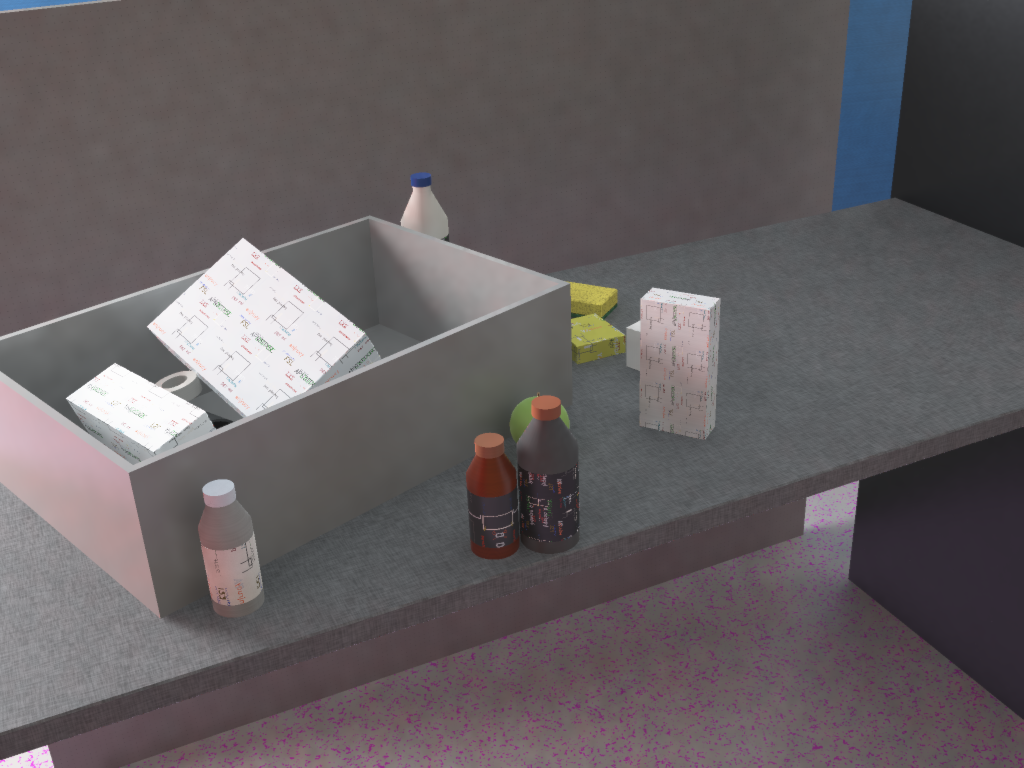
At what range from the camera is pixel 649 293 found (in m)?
1.414

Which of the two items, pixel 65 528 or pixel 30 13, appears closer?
pixel 65 528

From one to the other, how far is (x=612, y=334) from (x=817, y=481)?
40.3 cm

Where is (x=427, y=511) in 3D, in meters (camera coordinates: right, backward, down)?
(-0.095, -1.329, 0.143)

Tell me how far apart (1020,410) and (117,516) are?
1.080 metres

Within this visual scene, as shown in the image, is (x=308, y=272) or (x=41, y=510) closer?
(x=41, y=510)

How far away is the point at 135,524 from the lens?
3.717ft

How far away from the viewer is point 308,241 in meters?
1.647

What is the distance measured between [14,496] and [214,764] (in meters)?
0.999

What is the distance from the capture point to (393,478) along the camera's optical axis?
1348 mm

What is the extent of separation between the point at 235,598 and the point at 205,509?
3.81 inches

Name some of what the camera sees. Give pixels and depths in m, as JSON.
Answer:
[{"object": "bottle", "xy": [548, 480], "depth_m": 1.205}]

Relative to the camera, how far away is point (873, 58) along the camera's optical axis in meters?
4.312

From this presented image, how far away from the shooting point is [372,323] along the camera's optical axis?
177.6cm

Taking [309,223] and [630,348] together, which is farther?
[309,223]

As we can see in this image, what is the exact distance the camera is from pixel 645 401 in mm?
1461

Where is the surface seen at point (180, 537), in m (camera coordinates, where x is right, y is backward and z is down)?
(-0.326, -1.162, 0.151)

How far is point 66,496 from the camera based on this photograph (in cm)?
125.7
